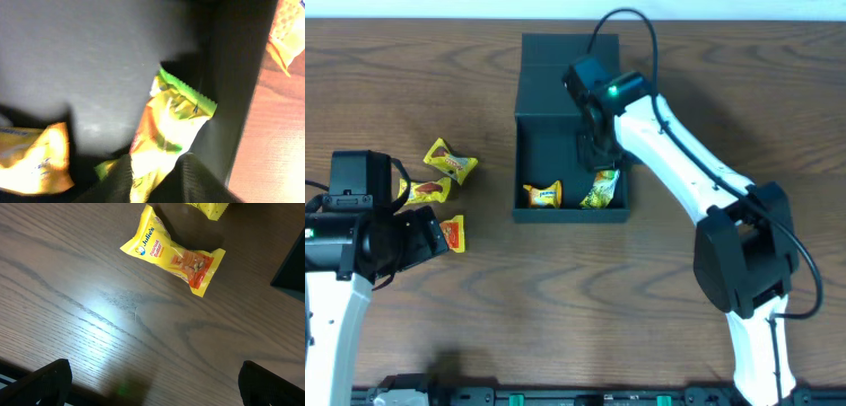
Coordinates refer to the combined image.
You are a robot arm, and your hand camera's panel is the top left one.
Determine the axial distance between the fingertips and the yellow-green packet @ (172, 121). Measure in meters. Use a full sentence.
The approach depth from the fingertips to the yellow-green packet @ (172, 121) is about 0.038 meters.
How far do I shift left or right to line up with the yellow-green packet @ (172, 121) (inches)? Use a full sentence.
The horizontal offset in the image from the tool tip to the yellow-green packet @ (172, 121) is 0.4 inches right.
